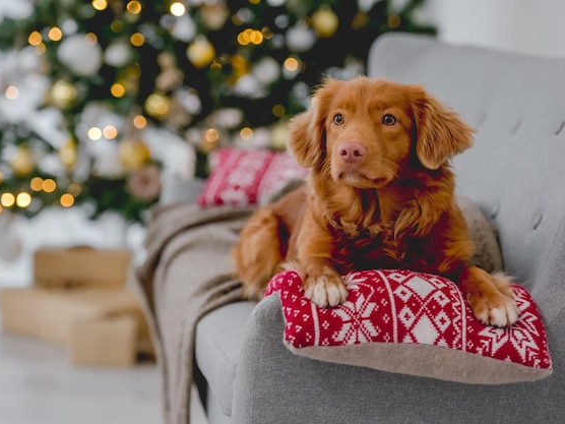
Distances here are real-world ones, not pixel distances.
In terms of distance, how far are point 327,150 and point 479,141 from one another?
2.60 ft

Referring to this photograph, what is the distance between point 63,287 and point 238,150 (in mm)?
1093

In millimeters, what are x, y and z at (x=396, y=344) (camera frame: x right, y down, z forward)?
(196, 226, 1381)

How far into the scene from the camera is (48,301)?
3.52m

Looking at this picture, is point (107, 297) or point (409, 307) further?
point (107, 297)

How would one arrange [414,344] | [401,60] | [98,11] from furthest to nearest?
[98,11], [401,60], [414,344]

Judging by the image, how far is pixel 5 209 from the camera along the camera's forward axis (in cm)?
391

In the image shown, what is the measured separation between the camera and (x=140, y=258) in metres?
5.19

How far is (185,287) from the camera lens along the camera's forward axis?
2.28 meters

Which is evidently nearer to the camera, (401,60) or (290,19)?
(401,60)

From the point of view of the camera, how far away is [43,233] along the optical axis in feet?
17.4

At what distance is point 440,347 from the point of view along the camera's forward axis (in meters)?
1.38

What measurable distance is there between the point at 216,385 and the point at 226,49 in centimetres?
260

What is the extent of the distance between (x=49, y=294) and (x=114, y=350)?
1.68 ft

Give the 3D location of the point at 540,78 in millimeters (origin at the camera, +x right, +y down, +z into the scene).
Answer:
(660, -341, 2067)

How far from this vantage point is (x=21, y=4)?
478 centimetres

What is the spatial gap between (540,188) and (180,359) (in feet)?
3.17

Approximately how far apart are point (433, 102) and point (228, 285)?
77 cm

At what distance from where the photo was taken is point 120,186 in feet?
13.1

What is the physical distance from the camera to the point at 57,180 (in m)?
3.95

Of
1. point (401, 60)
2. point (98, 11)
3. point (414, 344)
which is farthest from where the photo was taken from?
point (98, 11)

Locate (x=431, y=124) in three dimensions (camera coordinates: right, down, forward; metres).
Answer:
(0.29, -0.17, 1.59)

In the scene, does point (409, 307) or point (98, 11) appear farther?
point (98, 11)
